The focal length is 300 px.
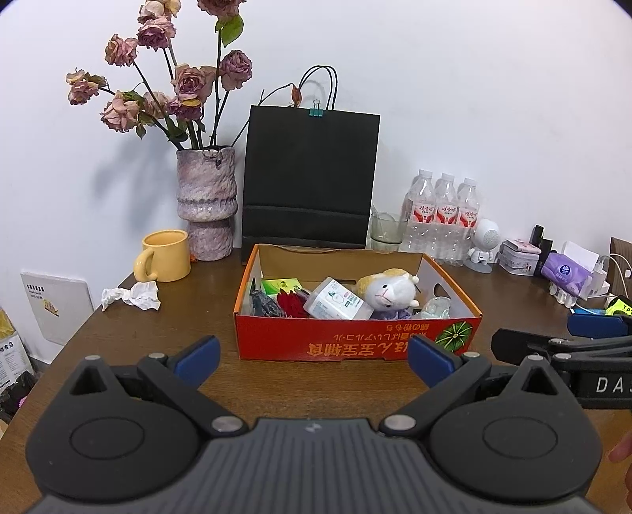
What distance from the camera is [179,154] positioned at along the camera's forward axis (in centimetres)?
52.2

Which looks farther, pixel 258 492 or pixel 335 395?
pixel 335 395

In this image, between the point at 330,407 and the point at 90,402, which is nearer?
the point at 90,402

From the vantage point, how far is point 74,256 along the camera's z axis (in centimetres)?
72.5

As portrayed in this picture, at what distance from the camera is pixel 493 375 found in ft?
0.266

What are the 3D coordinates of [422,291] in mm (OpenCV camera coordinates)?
(212, 51, 548)

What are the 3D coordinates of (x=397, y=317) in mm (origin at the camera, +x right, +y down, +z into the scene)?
(122, 75, 414)

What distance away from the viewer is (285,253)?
1.789 feet

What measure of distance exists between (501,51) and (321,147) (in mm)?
597

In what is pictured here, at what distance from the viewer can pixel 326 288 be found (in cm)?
40.8

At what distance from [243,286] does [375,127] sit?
1.237 ft

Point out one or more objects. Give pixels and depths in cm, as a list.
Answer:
- red cardboard box (355, 344): 35.8 cm
- plush sheep (389, 292): 39.2 cm

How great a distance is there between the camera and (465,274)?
2.176 ft

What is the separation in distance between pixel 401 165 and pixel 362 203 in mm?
185

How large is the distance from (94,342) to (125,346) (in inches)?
2.36

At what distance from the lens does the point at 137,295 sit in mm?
446

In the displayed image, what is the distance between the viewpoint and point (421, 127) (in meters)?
0.615

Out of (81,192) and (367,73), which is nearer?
(367,73)
